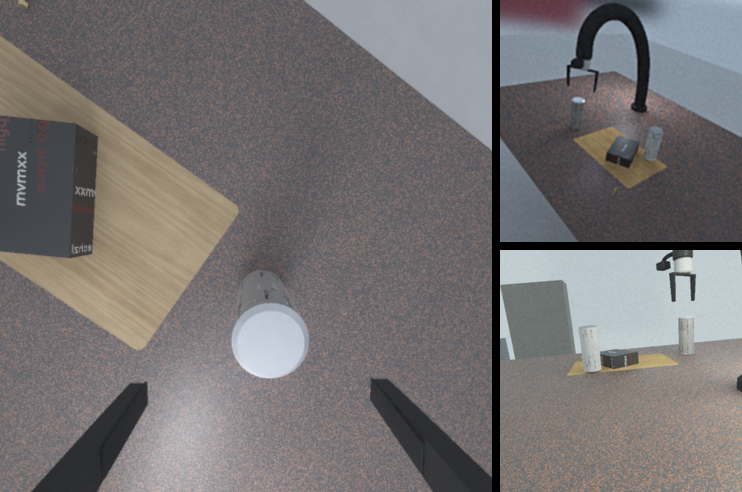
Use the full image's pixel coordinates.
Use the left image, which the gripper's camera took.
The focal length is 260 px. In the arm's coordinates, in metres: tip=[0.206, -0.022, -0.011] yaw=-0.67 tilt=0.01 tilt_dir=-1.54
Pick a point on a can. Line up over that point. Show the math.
Can: at (268, 327)
Spot straight below the gripper: (255, 341)
Gap right in the image ≈ 0.008 m
Gap up in the image ≈ 0.010 m
Image right, in the arm's axes = (cos(yaw), sin(yaw)) = (cos(-0.67), sin(-0.67)) = (0.784, -0.621)
Image up, in the arm's axes = (-sin(yaw), cos(yaw)) = (0.621, 0.784)
Move = gap right * image right + gap up * image up = 0.008 * (0.784, -0.621) + 0.010 * (0.621, 0.784) = (0.012, 0.003) m
Goal = tip + move = (0.206, -0.022) + (0.012, 0.003) = (0.218, -0.019) m
Distance to move = sqrt(0.012^2 + 0.003^2) = 0.012 m
Already lined up (within 0.02 m)? 0.012 < 0.02, so yes
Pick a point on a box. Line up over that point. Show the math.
Box: at (35, 187)
Spot straight below the gripper: (255, 341)
Gap right in the image ≈ -0.216 m
Gap up in the image ≈ 0.118 m
Image right, in the arm's axes = (cos(yaw), sin(yaw)) = (cos(-0.67), sin(-0.67)) = (0.784, -0.621)
Image up, in the arm's axes = (-sin(yaw), cos(yaw)) = (0.621, 0.784)
Move = gap right * image right + gap up * image up = -0.216 * (0.784, -0.621) + 0.118 * (0.621, 0.784) = (-0.096, 0.227) m
Goal = tip + move = (0.206, -0.022) + (-0.096, 0.227) = (0.110, 0.205) m
Distance to move = sqrt((-0.096)^2 + 0.227^2) = 0.246 m
Already lined up (within 0.02 m)? 0.246 >= 0.02, so no
